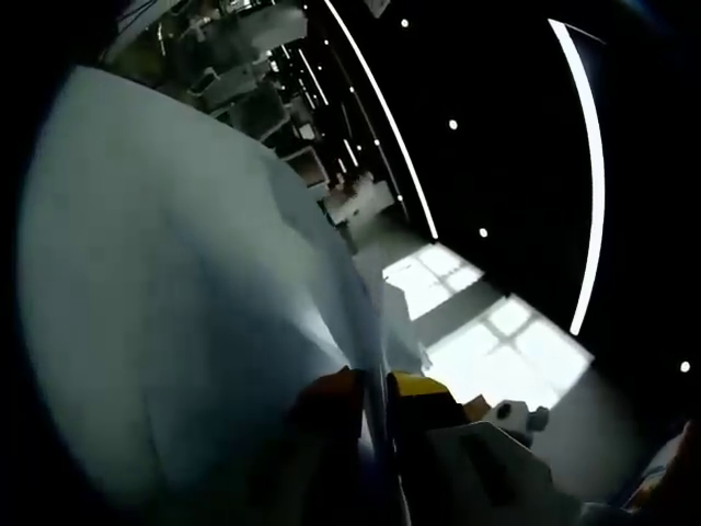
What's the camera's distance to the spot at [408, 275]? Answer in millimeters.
Approx. 4539 millimeters.

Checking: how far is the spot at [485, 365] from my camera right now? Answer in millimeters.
Approx. 2434 millimeters.

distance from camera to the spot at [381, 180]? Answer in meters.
Approx. 5.999 meters.

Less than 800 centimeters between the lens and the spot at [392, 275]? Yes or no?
Yes.

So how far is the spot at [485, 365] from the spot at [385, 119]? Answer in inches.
Approx. 186.8 inches.

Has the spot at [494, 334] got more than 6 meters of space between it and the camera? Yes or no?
No.

